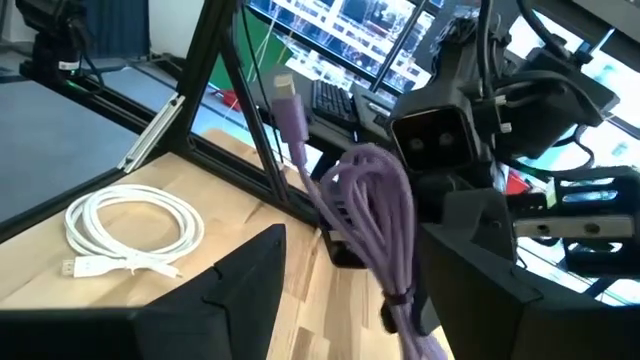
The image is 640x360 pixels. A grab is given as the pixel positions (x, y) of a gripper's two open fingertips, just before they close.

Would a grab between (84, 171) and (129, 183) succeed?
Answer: No

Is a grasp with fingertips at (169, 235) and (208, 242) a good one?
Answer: Yes

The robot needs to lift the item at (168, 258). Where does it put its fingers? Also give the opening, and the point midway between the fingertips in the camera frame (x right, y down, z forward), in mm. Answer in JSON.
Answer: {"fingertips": [[122, 285], [131, 244]], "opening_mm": 60, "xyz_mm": [-222, 93, 358]}

